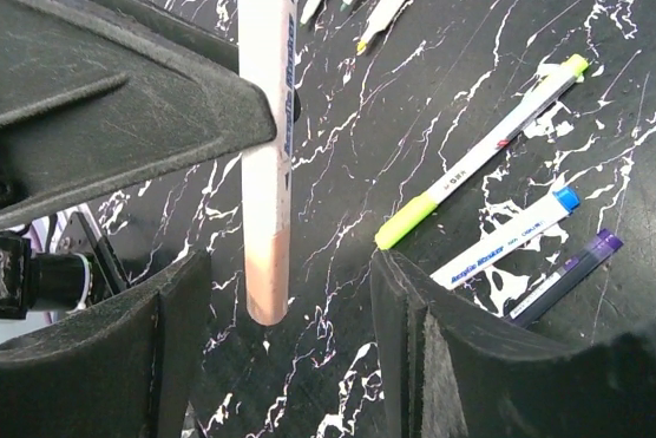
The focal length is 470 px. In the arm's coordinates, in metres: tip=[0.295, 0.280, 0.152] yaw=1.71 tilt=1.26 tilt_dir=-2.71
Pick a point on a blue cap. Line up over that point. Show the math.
Blue cap: pixel (565, 195)
Going straight down, the gripper lands at: (460, 286)
Error right in the image ≈ 0.060 m
Error up in the image ≈ 0.037 m
Image right, in the arm's axes = (cos(yaw), sin(yaw)) = (cos(1.71), sin(1.71)) = (-0.139, 0.990)
Image up, in the arm's axes = (-sin(yaw), cos(yaw)) = (-0.990, -0.139)
Move = error right × image right + error up × image up = 0.060 × (-0.139, 0.990) + 0.037 × (-0.990, -0.139) = (-0.045, 0.054) m
Target = tip + move = (0.295, 0.280) + (-0.045, 0.054) = (0.250, 0.334) m
Length of the move = √((-0.045)² + 0.054²) = 0.070 m
Already lined up (within 0.02 m)? 0.070 ≥ 0.02, so no
